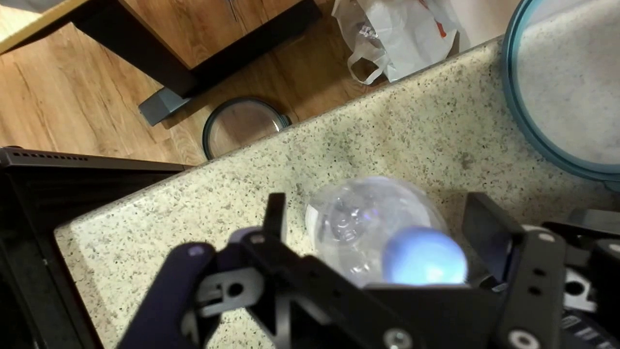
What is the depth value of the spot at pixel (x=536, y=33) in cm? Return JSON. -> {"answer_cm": 40.7}
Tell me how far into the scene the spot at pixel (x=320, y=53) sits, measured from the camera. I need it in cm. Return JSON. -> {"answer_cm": 122.3}
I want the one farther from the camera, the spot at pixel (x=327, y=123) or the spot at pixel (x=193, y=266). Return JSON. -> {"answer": "spot at pixel (x=327, y=123)"}
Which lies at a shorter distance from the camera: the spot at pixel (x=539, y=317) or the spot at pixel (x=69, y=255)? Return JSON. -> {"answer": "spot at pixel (x=539, y=317)"}
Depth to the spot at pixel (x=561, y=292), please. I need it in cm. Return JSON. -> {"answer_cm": 8.6}
